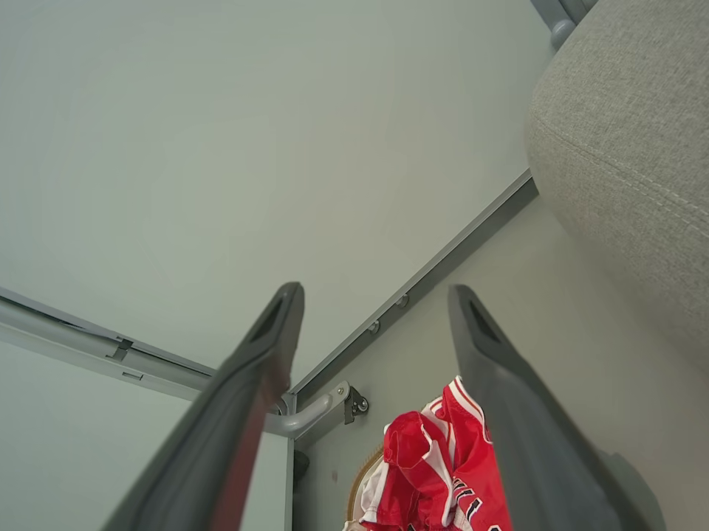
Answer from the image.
Q1. Distance of the point at (229, 103) from the lens (centimeters)? Format: JSON
A1. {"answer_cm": 54.0}

Q2. Estimate how far from the lens the point at (587, 178) is. [centimeters] Format: JSON
A2. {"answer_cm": 25.7}

Q3. What is the direct line distance between the point at (229, 103) and the point at (639, 354) (centimeters)? Format: JSON
A3. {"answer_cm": 66.0}

Q4. Does the point at (676, 150) sit beyond the 10 cm mark from the camera? Format: JSON
A4. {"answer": true}

Q5. I'd like the distance from the camera to the point at (176, 358). [centimeters] Format: JSON
A5. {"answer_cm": 83.5}

Q6. Is the point at (539, 416) nearer than 3.6 cm to the camera or not? Format: JSON
A6. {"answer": false}

Q7. The point at (639, 354) — depth (centimeters)? Format: JSON
A7. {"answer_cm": 43.7}

